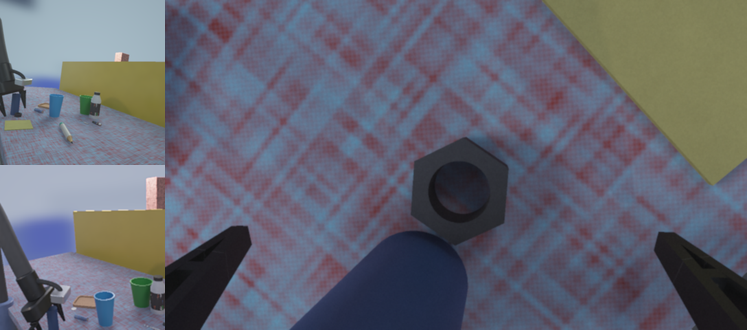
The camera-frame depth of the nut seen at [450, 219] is 0.124 meters.
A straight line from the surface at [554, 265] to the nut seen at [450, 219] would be 0.036 meters long.
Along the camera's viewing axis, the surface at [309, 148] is 0.138 meters out.
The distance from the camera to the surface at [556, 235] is 0.133 meters.
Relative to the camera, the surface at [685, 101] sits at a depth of 0.124 meters.
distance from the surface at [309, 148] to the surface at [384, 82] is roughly 0.031 meters
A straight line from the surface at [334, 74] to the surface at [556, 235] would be 0.083 meters long.
